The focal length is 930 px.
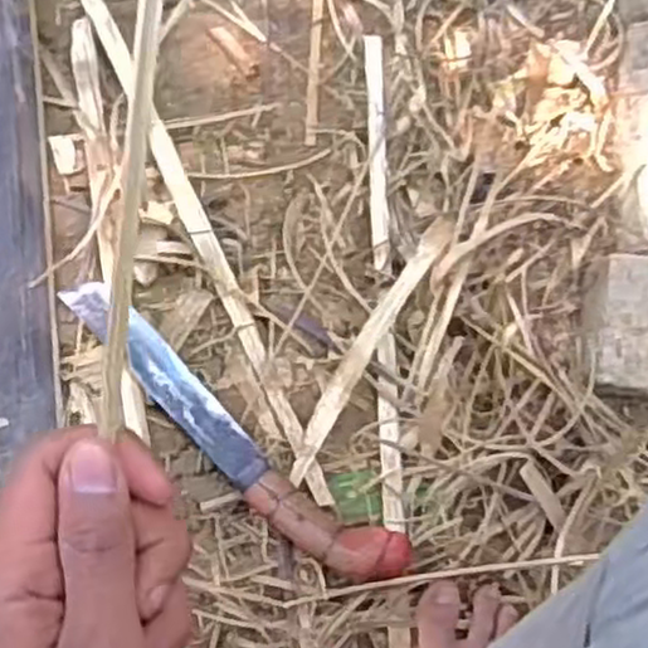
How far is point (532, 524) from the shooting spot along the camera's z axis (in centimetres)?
74.1

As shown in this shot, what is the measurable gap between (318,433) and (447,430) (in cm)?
10.3

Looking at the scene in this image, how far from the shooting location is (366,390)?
2.532 feet

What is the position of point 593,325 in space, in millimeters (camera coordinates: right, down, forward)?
(212, 4, 773)

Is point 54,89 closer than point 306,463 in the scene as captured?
No

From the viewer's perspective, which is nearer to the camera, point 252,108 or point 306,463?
point 306,463

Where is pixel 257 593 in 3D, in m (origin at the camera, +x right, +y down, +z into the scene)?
(-0.052, 0.213, 0.715)

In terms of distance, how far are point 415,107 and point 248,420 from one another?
32.0 cm

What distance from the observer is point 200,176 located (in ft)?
2.687

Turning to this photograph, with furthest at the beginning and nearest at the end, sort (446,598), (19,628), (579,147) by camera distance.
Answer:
(579,147) → (446,598) → (19,628)

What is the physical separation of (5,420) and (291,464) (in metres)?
0.229

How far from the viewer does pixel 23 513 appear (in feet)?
0.823

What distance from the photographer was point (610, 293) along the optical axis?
0.762 metres

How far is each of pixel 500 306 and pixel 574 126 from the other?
0.196 m

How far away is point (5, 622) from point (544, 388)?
0.602 metres

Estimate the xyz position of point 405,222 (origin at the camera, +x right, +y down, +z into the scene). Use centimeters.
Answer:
(6.7, -8.4, 81.7)

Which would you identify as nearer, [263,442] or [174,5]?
[263,442]

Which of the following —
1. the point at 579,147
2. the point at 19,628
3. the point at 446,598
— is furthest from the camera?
the point at 579,147

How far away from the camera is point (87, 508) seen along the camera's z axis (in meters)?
0.252

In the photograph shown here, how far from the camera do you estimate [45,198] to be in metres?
0.795

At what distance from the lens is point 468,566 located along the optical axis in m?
0.717

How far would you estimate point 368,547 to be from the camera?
70.1 cm

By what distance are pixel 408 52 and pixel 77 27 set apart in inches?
11.75
